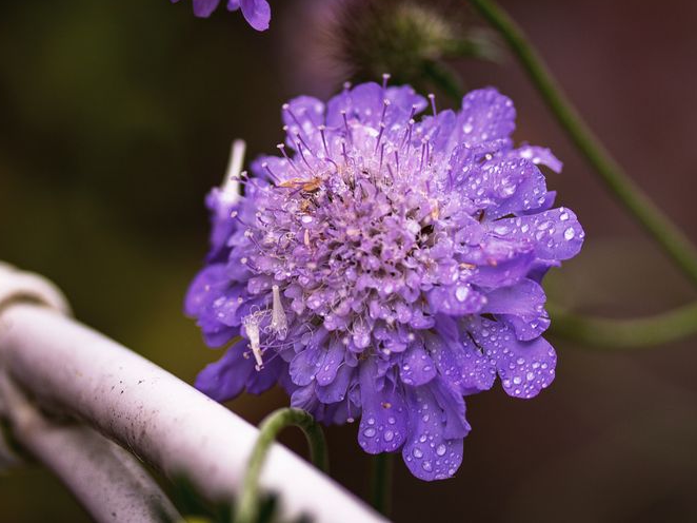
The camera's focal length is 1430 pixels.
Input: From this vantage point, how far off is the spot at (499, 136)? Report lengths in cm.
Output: Looks like 21.4 cm.
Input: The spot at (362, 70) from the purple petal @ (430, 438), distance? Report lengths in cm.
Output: Approximately 9.6 cm.
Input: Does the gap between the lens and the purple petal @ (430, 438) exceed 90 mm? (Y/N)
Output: Y
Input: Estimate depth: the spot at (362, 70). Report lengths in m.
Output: It's roughly 0.276 m from the lens.
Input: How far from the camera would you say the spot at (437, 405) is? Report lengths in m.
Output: 0.200 m, roughly.
